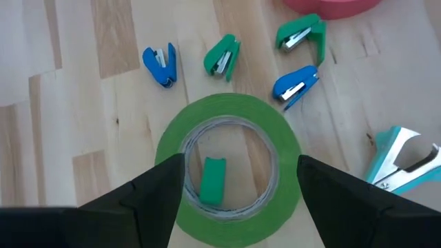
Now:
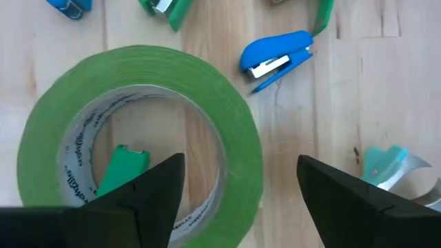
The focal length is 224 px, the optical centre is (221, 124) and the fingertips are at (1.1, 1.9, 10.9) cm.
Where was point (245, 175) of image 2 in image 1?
[292, 162]
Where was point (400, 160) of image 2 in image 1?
[396, 133]
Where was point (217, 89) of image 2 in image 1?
[263, 111]
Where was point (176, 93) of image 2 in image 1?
[239, 118]
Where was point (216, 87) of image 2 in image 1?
[262, 110]
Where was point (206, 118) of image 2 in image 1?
[260, 129]
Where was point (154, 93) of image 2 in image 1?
[224, 121]
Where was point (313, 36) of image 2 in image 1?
[317, 67]
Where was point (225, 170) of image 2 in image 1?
[278, 160]
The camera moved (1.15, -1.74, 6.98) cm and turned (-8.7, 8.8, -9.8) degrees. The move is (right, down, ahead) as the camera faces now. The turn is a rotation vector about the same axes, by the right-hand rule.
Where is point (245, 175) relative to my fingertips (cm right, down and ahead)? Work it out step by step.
Same point in image 1: (292, 162)
Lens distortion: small
Without the rotation = (292, 162) rotated by (8.7, -8.8, 9.8) degrees = (251, 135)
Parallax in y = 135 - 175 = -40 px
Pixels from centre = 135 - 124 = 11 px
Depth = (focal length × move down - pixels from centre × move ahead) / parallax = (224 × (-1.74) - 11 × 6.98) / (-40) = (-389.76 - 76.78) / (-40) = -466.54 / (-40) = 11.7 cm
Right of the camera = (x - centre x) × depth / focal length = (245 - 221) × 11.7 / 224 = 1.3 cm
Down from the camera = (y - centre y) × depth / focal length = (175 - 124) × 11.7 / 224 = 2.7 cm
From the fingertips = (right, down, depth) - fingertips = (1.3, 2.7, 11.7) - (1.1, 1.9, 10.9) = (0.2, 0.8, 0.8) cm
Between the fingers? maybe
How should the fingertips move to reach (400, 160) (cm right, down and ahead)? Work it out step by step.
Same point in image 1: (396, 133)
Lens distortion: small
Without the rotation = (396, 133) rotated by (8.7, -8.8, 9.8) degrees = (345, 124)
Parallax in x = 345 - 400 = -55 px
Pixels from centre = 345 - 221 = 124 px
Depth = (focal length × move right - pixels from centre × move ahead) / parallax = (224 × 1.15 - 124 × 6.98) / (-55) = (257.6 - 865.52) / (-55) = -607.92 / (-55) = 11.1 cm
Right of the camera = (x - centre x) × depth / focal length = (400 - 221) × 11.1 / 224 = 8.9 cm
Down from the camera = (y - centre y) × depth / focal length = (160 - 124) × 11.1 / 224 = 1.8 cm
From the fingertips = (right, down, depth) - fingertips = (8.9, 1.8, 11.1) - (1.1, 1.9, 10.9) = (7.8, -0.1, 0.2) cm
Between the fingers? no
